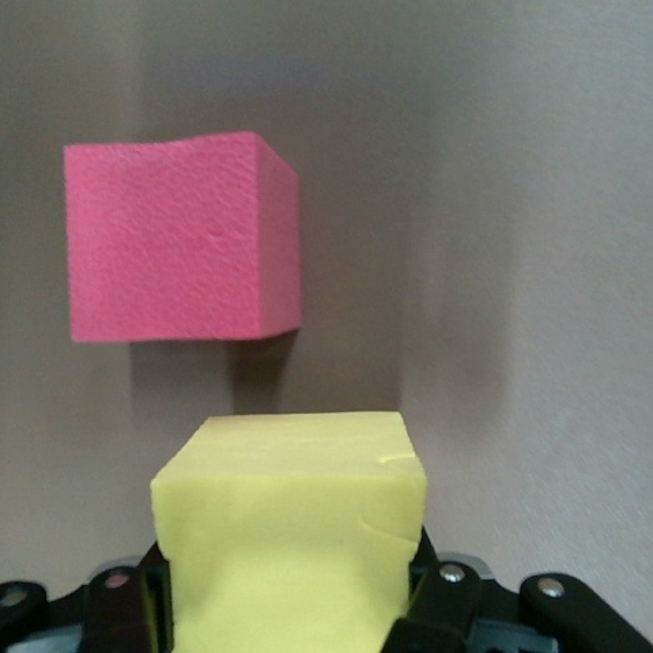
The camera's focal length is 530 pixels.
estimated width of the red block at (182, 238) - 3.0 inches
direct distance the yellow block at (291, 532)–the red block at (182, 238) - 3.4 inches
